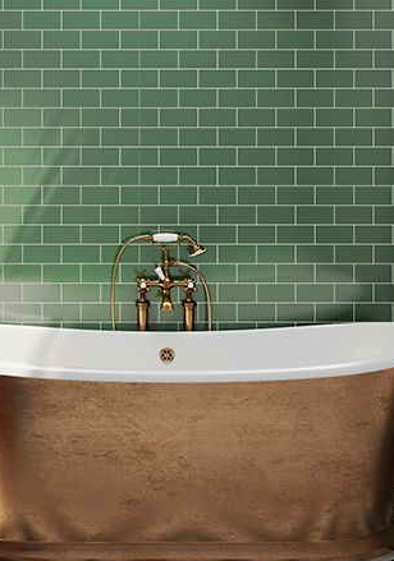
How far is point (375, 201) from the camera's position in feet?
16.3

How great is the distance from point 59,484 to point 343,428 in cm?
93

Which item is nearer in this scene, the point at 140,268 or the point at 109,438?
the point at 109,438

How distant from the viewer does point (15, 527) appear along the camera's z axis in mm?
4093

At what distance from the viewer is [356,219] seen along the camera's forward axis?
497 cm

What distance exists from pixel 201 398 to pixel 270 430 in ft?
0.81

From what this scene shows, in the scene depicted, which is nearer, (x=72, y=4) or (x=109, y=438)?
(x=109, y=438)

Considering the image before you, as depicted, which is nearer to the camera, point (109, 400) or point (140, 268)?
point (109, 400)

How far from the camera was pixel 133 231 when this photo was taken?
16.1ft

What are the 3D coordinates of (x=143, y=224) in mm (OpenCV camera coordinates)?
(-211, -224, 4911)

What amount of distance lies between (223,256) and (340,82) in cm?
84

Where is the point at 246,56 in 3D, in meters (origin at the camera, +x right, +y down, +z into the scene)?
(0.20, -0.89, 4.87)

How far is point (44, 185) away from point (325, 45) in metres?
1.26

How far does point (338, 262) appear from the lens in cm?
497

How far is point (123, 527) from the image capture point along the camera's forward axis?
407 centimetres

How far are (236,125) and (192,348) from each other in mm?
902

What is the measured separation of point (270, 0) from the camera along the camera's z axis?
4.85 metres

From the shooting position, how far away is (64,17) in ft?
15.7

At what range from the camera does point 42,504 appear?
405cm

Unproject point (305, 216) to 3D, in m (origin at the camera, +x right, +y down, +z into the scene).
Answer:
(0.43, -0.26, 4.96)

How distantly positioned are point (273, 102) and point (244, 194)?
1.26 feet
